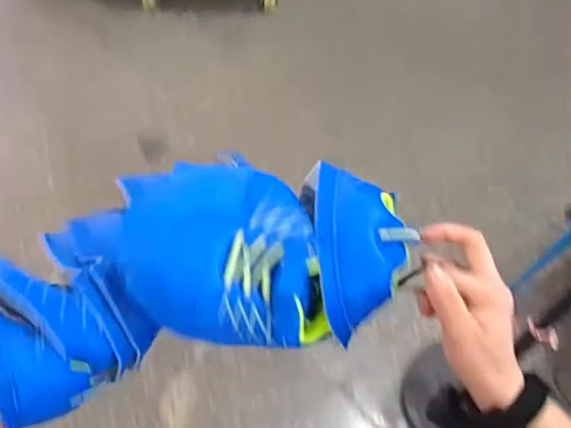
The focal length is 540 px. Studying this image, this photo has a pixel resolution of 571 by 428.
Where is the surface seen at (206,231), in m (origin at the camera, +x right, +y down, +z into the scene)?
(-0.062, 0.014, 0.423)

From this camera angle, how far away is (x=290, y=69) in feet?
7.505

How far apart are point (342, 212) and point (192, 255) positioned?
0.408ft

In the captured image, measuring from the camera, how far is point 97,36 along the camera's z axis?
7.564 feet

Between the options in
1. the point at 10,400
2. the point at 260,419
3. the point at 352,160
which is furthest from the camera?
the point at 352,160

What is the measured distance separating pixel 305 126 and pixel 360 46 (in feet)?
1.927

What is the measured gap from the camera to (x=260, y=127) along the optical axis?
6.573 ft

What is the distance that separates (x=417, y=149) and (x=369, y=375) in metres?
0.890

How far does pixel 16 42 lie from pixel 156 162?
0.927 m

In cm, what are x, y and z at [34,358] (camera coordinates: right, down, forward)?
(-18.3, 10.5, 38.5)

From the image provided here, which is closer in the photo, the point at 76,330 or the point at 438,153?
the point at 76,330

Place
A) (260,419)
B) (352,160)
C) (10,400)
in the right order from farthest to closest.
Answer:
(352,160) > (260,419) > (10,400)

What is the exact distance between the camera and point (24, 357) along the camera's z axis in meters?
0.381

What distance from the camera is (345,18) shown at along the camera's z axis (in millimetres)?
2453

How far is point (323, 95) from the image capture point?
2221mm

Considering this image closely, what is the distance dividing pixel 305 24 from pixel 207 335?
2205 millimetres

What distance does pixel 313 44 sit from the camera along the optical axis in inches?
94.14

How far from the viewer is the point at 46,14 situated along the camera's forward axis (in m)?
2.414

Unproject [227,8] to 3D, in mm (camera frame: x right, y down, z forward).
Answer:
(-248, -869, 2375)

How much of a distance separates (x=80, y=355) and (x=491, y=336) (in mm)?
308

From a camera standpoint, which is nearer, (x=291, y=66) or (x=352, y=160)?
(x=352, y=160)

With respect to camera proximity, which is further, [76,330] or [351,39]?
[351,39]

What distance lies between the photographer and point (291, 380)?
4.563 ft
